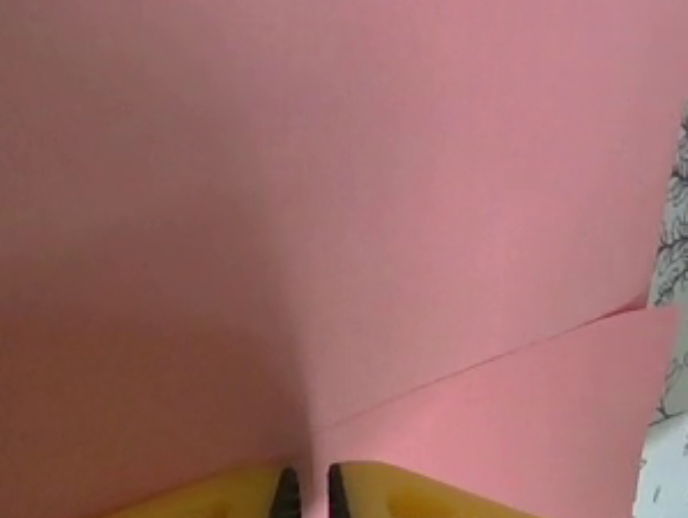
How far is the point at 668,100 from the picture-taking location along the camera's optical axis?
12.2 cm

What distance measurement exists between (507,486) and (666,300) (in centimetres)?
4.0

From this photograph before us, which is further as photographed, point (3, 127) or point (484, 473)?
point (484, 473)

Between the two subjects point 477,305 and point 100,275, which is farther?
point 477,305

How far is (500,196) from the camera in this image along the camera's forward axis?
0.341ft

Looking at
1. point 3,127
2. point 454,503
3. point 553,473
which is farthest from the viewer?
point 553,473

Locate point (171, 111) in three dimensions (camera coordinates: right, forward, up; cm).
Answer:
(-1.4, 7.0, 1.2)

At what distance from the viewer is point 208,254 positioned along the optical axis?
0.078m

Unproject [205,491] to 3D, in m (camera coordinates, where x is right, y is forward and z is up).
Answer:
(-0.013, 0.084, -0.021)

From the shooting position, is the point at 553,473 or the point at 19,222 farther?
the point at 553,473

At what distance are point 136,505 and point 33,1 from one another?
4.6 centimetres

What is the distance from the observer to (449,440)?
0.378 feet

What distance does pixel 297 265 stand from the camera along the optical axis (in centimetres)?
8.6

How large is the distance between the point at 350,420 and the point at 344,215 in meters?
0.025

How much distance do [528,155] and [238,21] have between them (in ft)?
0.150

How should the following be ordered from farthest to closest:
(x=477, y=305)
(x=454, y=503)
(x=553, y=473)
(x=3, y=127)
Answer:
(x=553, y=473), (x=477, y=305), (x=454, y=503), (x=3, y=127)

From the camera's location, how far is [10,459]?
0.072 metres

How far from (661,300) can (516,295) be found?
0.129ft

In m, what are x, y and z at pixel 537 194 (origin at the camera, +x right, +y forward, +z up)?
(0.023, 0.109, 0.008)

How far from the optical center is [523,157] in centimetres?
10.4

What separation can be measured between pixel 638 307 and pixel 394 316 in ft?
0.178

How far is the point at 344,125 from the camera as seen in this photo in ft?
0.273

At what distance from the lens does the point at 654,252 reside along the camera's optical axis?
0.441 ft
